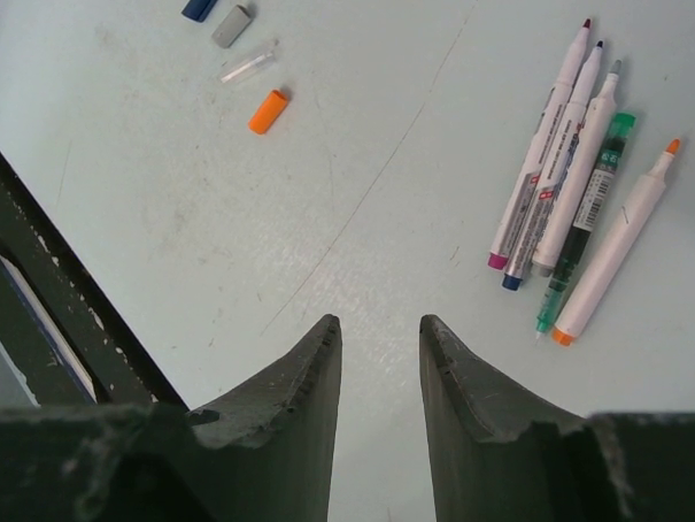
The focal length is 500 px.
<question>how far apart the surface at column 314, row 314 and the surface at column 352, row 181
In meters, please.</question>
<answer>0.091 meters</answer>
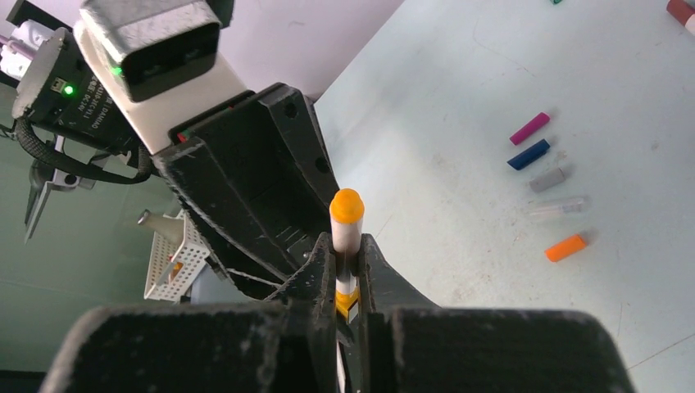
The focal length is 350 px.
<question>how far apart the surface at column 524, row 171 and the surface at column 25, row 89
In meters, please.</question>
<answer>0.395 meters</answer>
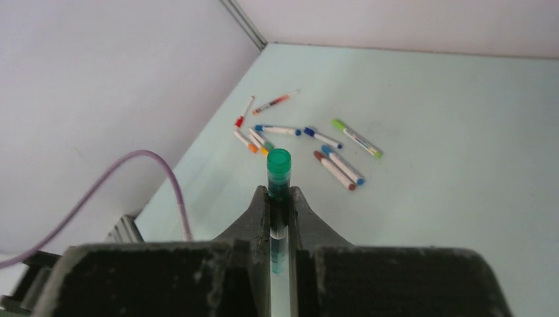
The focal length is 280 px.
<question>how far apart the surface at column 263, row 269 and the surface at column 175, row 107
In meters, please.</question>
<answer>0.899 meters</answer>
